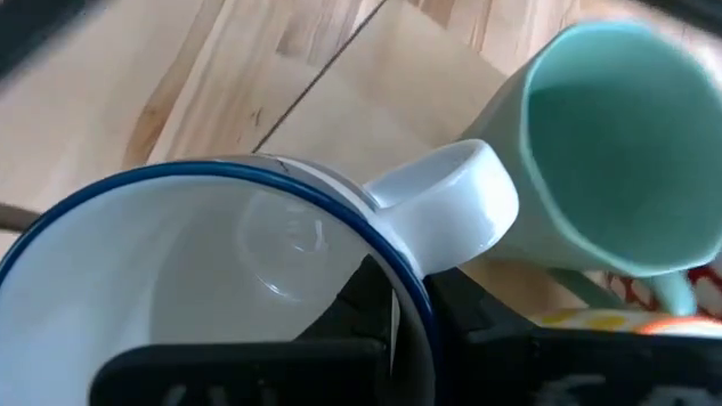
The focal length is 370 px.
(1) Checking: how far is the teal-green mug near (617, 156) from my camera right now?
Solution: Around 6.6 inches
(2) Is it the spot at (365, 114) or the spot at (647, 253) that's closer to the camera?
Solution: The spot at (647, 253)
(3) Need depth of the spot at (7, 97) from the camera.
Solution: Around 8.6 inches
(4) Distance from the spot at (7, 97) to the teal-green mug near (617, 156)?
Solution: Around 13.1 inches
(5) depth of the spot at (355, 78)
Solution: Around 8.4 inches
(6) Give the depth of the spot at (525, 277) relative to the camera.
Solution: Around 8.2 inches
